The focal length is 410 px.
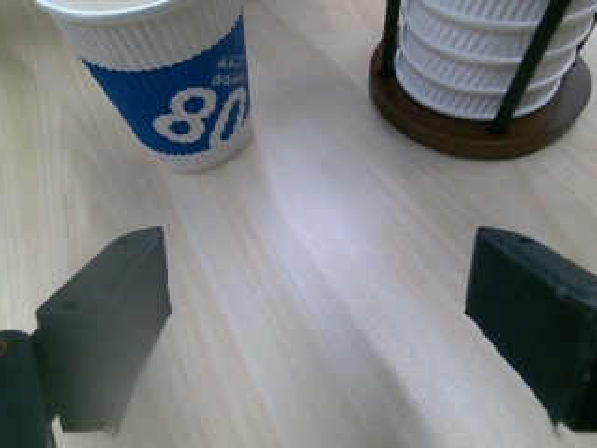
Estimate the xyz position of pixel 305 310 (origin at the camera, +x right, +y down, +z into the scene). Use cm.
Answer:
(0.2, 3.5, 16.3)

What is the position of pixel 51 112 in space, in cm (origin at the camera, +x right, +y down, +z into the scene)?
(-14.8, -6.6, 23.4)

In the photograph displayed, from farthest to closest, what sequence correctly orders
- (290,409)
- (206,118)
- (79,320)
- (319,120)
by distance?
(319,120) > (206,118) > (290,409) > (79,320)

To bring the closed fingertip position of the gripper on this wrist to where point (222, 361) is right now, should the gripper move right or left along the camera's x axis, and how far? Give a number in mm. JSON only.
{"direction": "left", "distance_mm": 34}

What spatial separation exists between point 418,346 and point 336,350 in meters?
0.031

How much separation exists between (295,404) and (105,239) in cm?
11.4

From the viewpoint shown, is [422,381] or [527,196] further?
[527,196]

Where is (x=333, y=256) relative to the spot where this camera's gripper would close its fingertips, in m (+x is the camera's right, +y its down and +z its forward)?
(0.010, 0.006, 0.062)

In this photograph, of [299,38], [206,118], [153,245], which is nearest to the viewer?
[153,245]

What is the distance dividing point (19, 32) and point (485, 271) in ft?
1.116

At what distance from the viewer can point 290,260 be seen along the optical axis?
0.574 ft

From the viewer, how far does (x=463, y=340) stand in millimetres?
154

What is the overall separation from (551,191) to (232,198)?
14.5 cm

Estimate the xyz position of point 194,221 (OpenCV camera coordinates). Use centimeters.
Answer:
(-4.9, -0.1, 18.8)

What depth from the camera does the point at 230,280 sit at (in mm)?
172

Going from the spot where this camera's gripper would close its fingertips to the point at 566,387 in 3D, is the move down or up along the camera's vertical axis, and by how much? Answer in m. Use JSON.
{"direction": "down", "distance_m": 0.020}

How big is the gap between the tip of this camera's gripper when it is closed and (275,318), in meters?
0.060

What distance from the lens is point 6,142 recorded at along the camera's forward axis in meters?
0.223

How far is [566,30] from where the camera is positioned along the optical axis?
0.163m

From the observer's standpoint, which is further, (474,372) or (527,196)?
(527,196)

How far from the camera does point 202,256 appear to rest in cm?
17.8

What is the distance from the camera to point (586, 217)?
0.583 ft

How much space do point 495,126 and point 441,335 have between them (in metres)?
0.098

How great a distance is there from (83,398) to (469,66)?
0.182m

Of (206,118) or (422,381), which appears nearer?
(422,381)

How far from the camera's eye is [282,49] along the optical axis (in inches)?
9.80

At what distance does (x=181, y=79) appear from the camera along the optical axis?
5.86 inches
